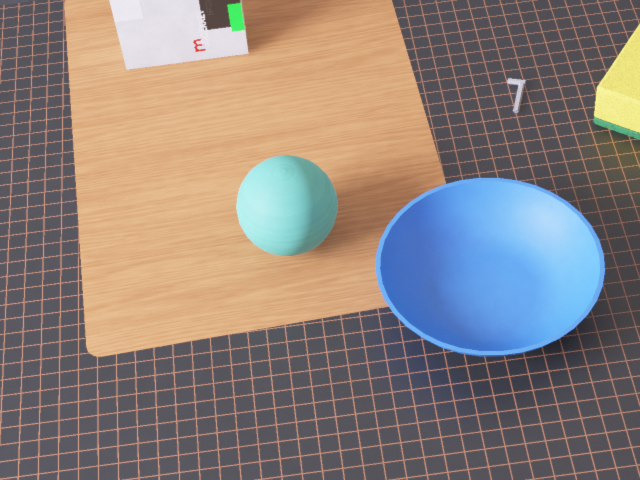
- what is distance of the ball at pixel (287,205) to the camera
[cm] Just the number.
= 92.4
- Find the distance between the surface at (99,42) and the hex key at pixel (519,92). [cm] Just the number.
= 33.8
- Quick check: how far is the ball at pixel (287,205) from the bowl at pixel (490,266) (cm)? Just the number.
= 14.4
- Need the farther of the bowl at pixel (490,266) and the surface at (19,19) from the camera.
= surface at (19,19)
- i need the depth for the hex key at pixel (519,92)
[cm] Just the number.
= 105.4
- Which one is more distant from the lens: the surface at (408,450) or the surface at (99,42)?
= surface at (99,42)
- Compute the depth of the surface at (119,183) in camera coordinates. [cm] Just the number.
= 103.0
